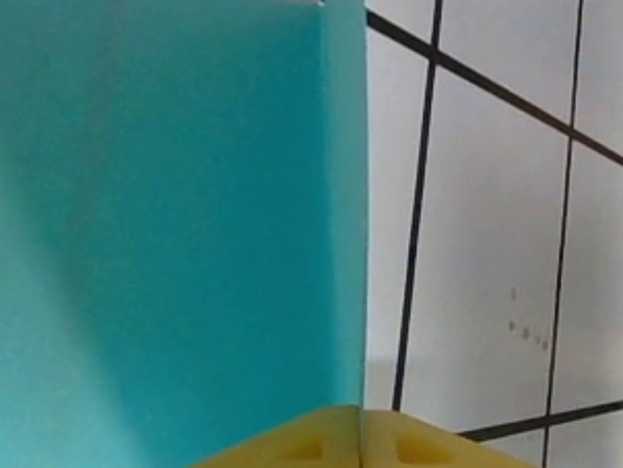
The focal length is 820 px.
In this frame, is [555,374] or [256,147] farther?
[555,374]

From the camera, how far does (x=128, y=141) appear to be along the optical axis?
0.132 m

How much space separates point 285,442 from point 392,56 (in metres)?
0.126

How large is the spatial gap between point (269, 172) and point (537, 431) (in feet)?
0.533

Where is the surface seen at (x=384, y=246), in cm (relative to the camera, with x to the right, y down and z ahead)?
(1.7, 0.3, 19.4)

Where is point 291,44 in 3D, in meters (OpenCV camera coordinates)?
(-0.004, -0.038, 0.162)

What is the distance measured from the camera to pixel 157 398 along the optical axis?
142 mm

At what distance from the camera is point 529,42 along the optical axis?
0.829 ft

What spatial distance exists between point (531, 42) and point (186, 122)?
5.96 inches

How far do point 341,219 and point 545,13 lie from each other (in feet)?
0.433

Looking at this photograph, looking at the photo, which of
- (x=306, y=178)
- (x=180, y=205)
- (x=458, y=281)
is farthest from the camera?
(x=458, y=281)

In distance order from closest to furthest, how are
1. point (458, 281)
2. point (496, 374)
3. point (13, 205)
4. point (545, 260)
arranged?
point (13, 205), point (458, 281), point (496, 374), point (545, 260)

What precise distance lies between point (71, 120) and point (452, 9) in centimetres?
12.4

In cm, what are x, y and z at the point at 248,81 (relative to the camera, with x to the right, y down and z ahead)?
(-1.2, -2.9, 15.3)

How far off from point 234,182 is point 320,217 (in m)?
0.027

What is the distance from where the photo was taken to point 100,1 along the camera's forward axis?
0.126 metres

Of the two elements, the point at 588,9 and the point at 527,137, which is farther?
the point at 588,9

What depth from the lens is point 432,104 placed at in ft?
0.680

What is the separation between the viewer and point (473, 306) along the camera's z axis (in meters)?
0.233

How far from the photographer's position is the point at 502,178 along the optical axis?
243 mm

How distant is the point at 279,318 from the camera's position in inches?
6.49

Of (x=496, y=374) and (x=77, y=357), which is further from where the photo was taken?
(x=496, y=374)

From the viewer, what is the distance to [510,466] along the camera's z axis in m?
0.079
